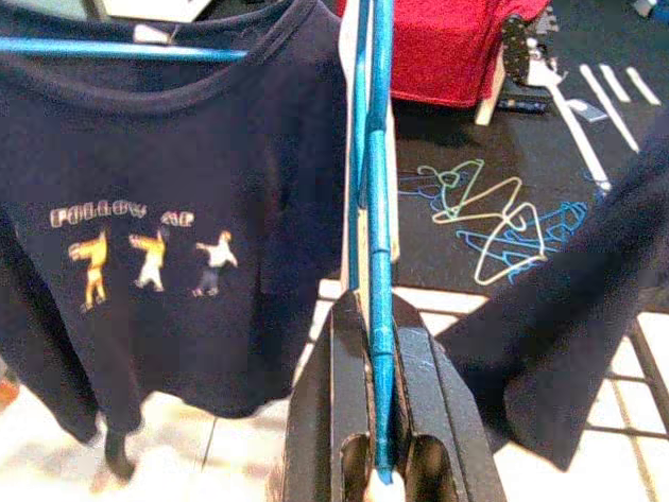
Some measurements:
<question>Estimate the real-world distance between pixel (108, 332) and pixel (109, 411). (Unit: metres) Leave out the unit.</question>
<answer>0.124</answer>
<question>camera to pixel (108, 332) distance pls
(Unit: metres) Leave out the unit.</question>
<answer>0.443</answer>
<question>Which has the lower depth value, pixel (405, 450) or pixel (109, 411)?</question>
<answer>pixel (405, 450)</answer>
